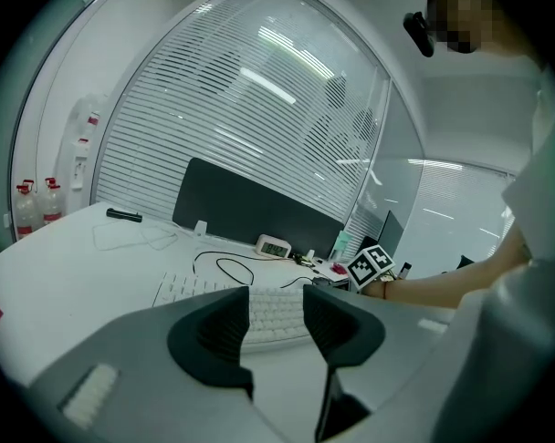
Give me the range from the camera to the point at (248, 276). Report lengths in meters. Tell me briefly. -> The estimated depth of the point at (248, 276) from the camera is 0.374 meters.
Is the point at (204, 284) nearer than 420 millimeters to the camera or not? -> Yes.
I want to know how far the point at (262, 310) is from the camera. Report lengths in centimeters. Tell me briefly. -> The point at (262, 310) is at a depth of 23.6 centimeters.
